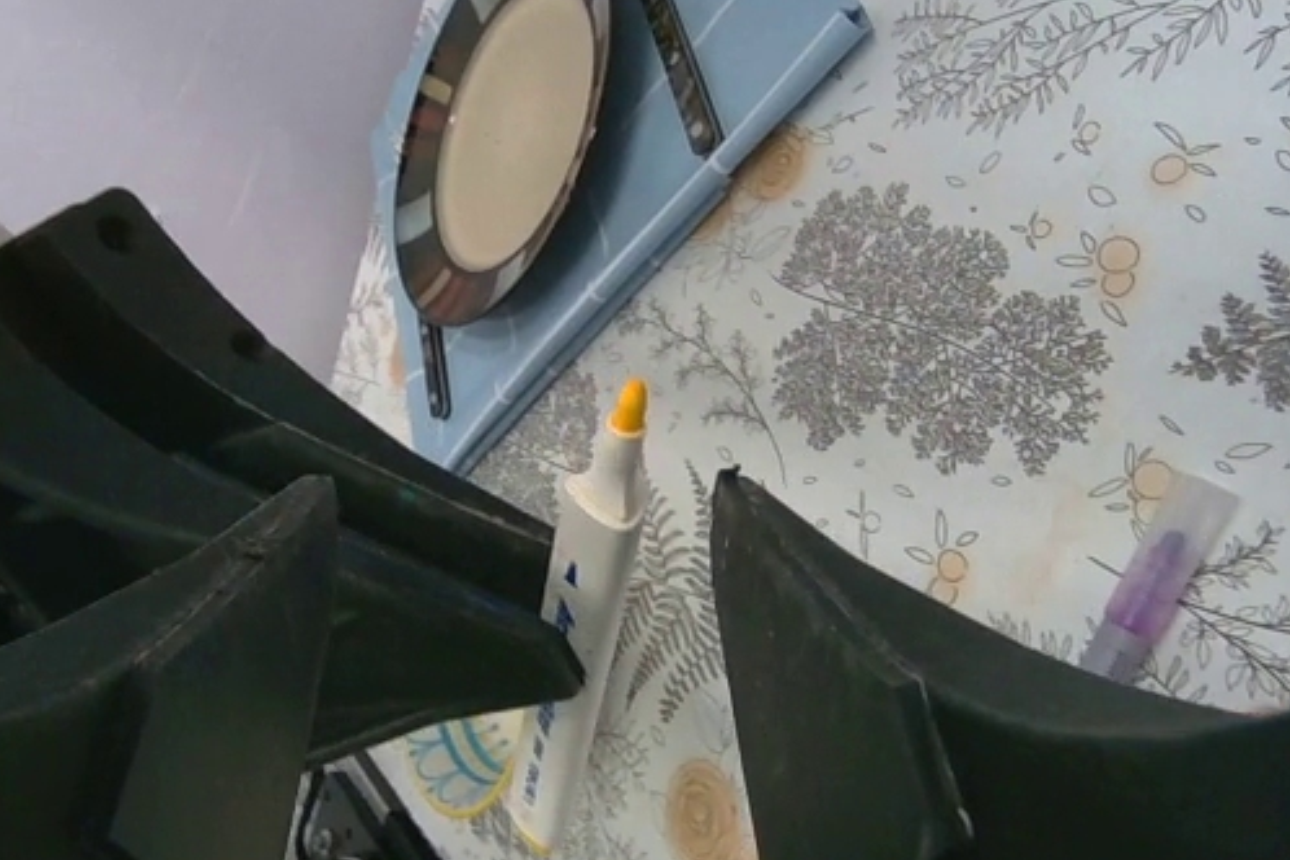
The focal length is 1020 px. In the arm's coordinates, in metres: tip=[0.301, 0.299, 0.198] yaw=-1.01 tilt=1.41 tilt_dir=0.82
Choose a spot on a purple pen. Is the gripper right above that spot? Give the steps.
Purple pen: pixel (1198, 509)
Where the gripper would land: (1171, 611)
Gap right in the picture ≈ 0.010 m
Gap up in the picture ≈ 0.023 m
Picture right, in the arm's axes = (cos(yaw), sin(yaw)) = (cos(-1.01), sin(-1.01)) = (0.532, -0.847)
Picture up, in the arm's axes = (-sin(yaw), cos(yaw)) = (0.847, 0.532)
Move = gap right · picture right + gap up · picture up = 0.010 · (0.532, -0.847) + 0.023 · (0.847, 0.532) = (0.025, 0.004) m
Target = tip + move = (0.301, 0.299) + (0.025, 0.004) = (0.326, 0.303) m
Length of the move = √(0.025² + 0.004²) = 0.025 m
Lined up (within 0.02 m)? 0.025 ≥ 0.02, so no
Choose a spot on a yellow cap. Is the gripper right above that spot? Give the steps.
Yellow cap: pixel (628, 418)
Where the gripper would land: (1171, 611)
Gap right in the picture ≈ 0.022 m (as if seen from straight overhead; perspective puts the point's pixel left of the landing spot)
Gap up in the picture ≈ 0.007 m
Picture right, in the arm's axes = (cos(yaw), sin(yaw)) = (cos(-1.01), sin(-1.01)) = (0.532, -0.847)
Picture up, in the arm's axes = (-sin(yaw), cos(yaw)) = (0.847, 0.532)
Move = gap right · picture right + gap up · picture up = 0.022 · (0.532, -0.847) + 0.007 · (0.847, 0.532) = (0.018, -0.015) m
Target = tip + move = (0.301, 0.299) + (0.018, -0.015) = (0.319, 0.284) m
Length of the move = √(0.018² + (-0.015)²) = 0.023 m
Lined up (within 0.02 m)? 0.023 ≥ 0.02, so no
